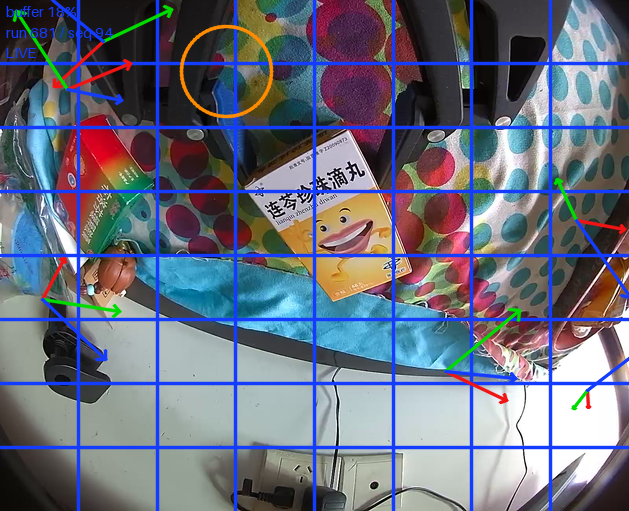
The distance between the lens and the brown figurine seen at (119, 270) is 15.7 cm.
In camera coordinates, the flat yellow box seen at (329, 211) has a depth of 10.6 cm.
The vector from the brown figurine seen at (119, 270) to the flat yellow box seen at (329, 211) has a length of 18.6 cm.
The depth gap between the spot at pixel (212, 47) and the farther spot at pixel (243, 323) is 15.5 cm.
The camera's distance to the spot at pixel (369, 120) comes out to 10.6 cm.
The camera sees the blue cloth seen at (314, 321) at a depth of 20.9 cm.
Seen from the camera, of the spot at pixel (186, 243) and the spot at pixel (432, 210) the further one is the spot at pixel (186, 243).
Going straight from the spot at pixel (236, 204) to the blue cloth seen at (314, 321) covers 12.4 cm.
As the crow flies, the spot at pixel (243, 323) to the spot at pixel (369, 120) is 18.2 cm.
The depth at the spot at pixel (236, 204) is 14.3 cm.
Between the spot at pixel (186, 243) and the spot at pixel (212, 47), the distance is 15.3 cm.
